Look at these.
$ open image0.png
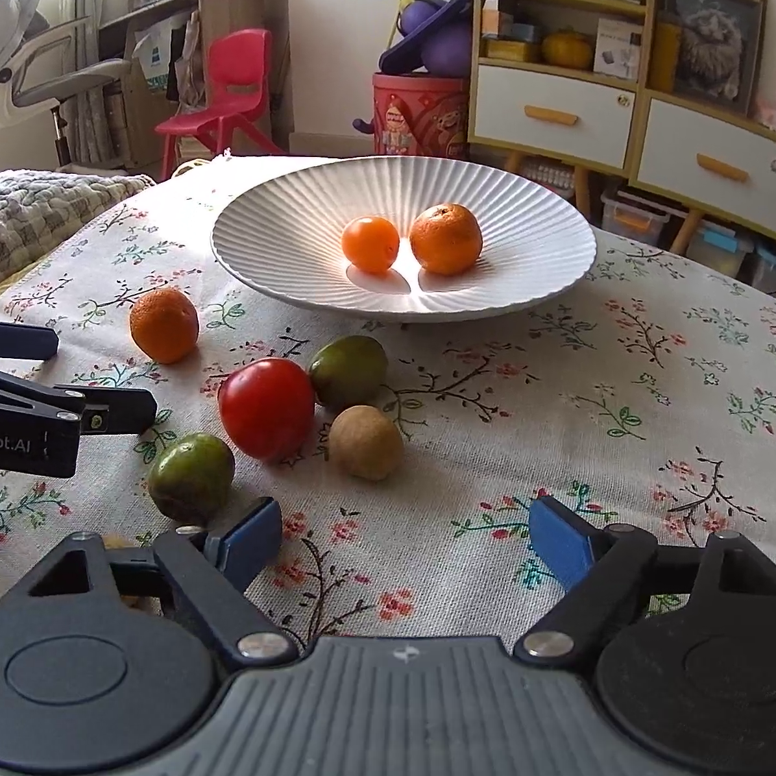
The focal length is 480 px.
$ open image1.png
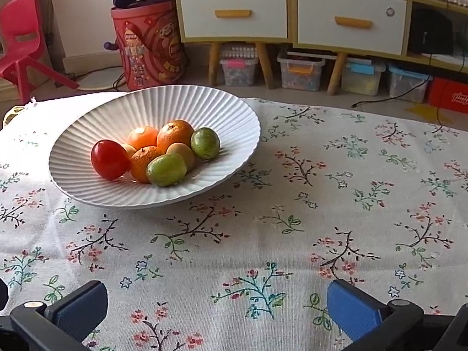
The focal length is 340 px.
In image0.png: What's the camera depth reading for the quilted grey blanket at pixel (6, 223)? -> ~29.4 cm
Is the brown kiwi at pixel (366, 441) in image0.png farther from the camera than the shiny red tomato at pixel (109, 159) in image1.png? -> No
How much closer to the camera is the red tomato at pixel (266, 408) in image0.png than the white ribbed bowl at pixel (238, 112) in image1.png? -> 18.3 cm
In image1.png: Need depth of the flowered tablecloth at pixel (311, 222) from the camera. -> ~27.5 cm
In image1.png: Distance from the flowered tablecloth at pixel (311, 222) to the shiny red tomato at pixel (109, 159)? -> ~18.5 cm
